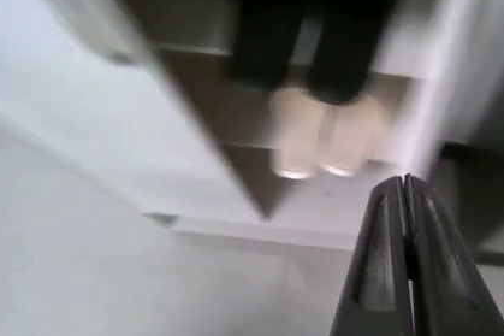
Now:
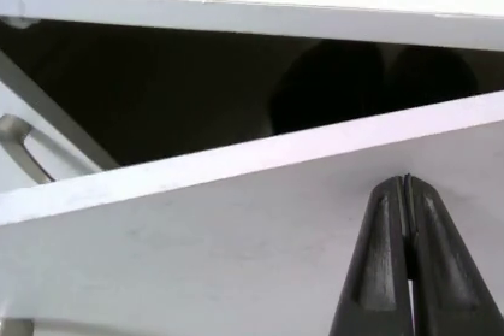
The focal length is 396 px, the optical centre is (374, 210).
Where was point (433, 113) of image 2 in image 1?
out of view
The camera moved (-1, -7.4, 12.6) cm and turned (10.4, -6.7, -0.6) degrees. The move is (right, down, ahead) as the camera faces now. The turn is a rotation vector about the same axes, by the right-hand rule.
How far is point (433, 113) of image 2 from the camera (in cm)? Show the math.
Same point in image 1: out of view, so can't triangulate
Depth ≈ 14.2 cm
